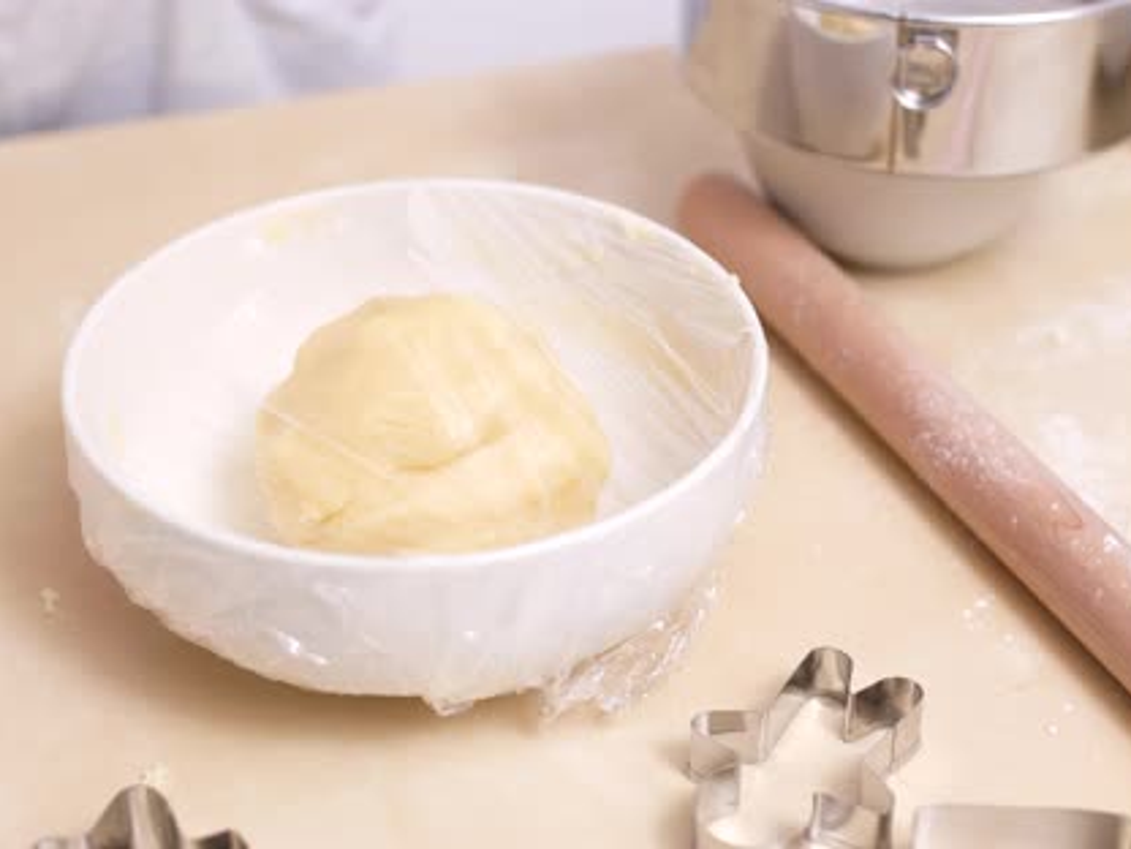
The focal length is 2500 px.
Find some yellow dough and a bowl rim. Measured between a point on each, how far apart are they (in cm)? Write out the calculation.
Yellow dough: at (428, 434), depth ~ 69.5 cm
Bowl rim: at (420, 559), depth ~ 63.7 cm
Difference in the image plane ~ 3.2 cm
Depth difference = 69.5 - 63.7 = 5.8 cm
Total distance = sqrt(difference in the image plane**2 + depth difference**2) = sqrt(3.2**2 + 5.8**2) = 6.6 cm
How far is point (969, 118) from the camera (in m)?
0.807
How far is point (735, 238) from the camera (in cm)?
86.2
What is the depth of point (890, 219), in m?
0.856
